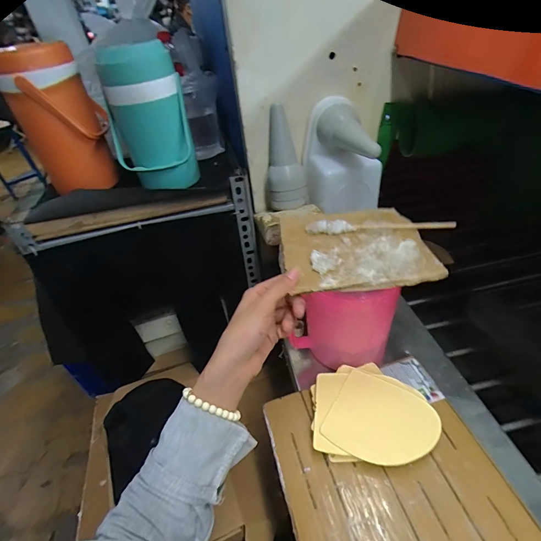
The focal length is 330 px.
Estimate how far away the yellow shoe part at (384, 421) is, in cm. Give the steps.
Edges: (310, 427), (442, 427)
Physical size ~ 16.8 cm
Size in the image = 442 - 310 = 132 px
Depth = focal length * physical size / size in the image = 330 * 16.8 / 132 = 42.0 cm
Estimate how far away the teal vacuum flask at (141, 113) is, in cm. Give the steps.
Edges: (131, 44), (164, 189)
Physical size ~ 23.7 cm
Size in the image = sqrt((164 - 131)**2 + (189 - 44)**2) = 149 px
Depth = focal length * physical size / size in the image = 330 * 23.7 / 149 = 52.5 cm
